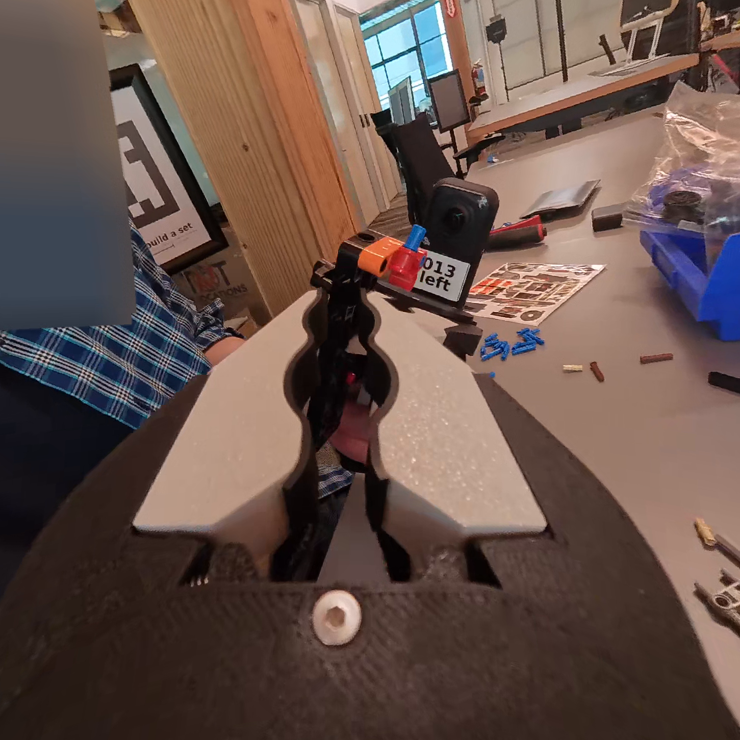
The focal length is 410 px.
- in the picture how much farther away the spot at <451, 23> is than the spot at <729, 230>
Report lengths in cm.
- 354.2cm
